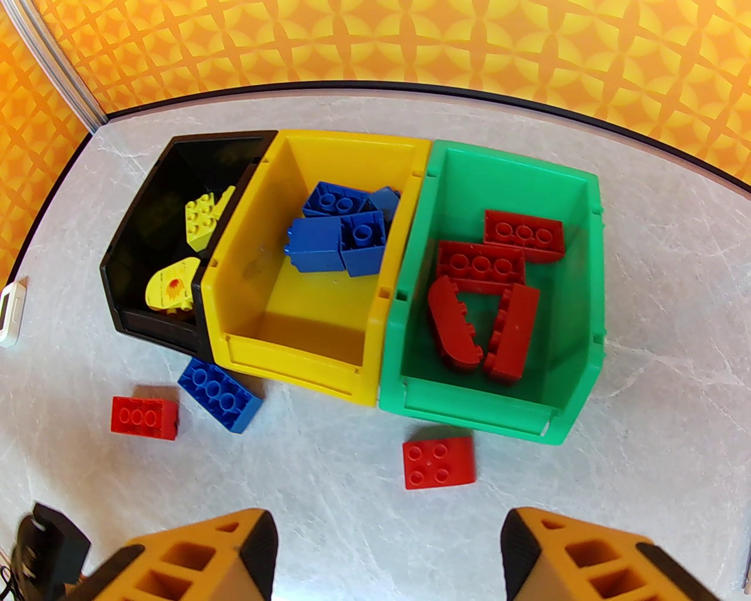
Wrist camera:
[request] To open up the sideways distance to the blue brick @ 207,382, should the arm shift right or left as seen by the wrist camera?
a: left
b: right
[reply] b
[request] If I push the blue brick @ 207,382 from its right side, will it move away from the centre or toward the centre of the photo?
a: away from the centre
b: toward the centre
[reply] a
